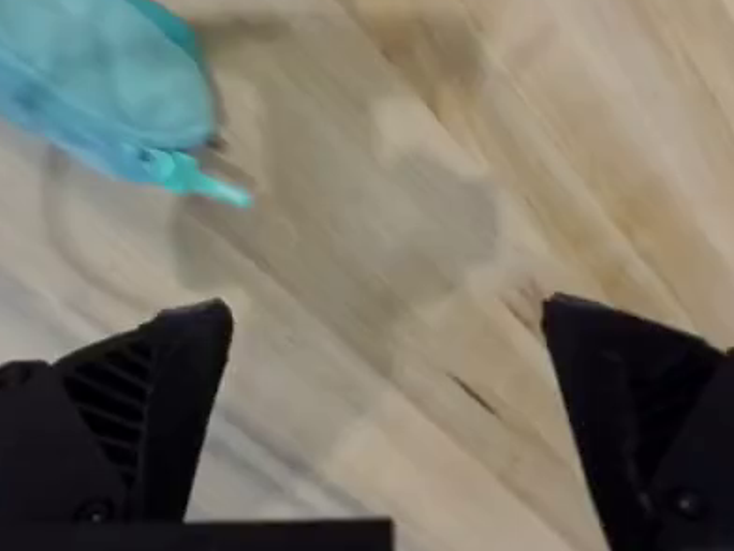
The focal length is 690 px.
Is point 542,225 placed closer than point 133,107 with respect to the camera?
No

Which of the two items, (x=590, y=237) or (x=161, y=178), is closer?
(x=161, y=178)

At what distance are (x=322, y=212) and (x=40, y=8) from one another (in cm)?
18.2

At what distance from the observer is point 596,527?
550 mm

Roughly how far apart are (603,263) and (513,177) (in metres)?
0.096

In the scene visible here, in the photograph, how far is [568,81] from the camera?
1.361 feet

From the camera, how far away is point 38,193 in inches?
14.43

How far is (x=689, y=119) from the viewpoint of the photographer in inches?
17.47

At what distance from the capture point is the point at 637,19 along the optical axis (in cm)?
41.2

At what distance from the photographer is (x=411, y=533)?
504 millimetres

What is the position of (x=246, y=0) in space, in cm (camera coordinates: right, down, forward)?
(-6.3, -14.3, 35.7)

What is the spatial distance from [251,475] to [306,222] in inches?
6.92

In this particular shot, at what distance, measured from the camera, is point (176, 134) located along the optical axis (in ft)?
0.987

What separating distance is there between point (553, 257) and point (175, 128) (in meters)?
0.264

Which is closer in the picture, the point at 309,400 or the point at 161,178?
the point at 161,178

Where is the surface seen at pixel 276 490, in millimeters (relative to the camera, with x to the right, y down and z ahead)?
(-61, 145, 465)

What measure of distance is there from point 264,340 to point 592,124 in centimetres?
24.6

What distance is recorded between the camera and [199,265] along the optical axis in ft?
1.312

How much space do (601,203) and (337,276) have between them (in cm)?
18.2

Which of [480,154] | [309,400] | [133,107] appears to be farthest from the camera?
[309,400]

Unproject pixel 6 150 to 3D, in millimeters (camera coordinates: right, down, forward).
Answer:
(-185, -64, 356)

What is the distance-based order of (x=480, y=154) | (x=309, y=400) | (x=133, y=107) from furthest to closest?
1. (x=309, y=400)
2. (x=480, y=154)
3. (x=133, y=107)

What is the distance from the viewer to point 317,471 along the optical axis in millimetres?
468
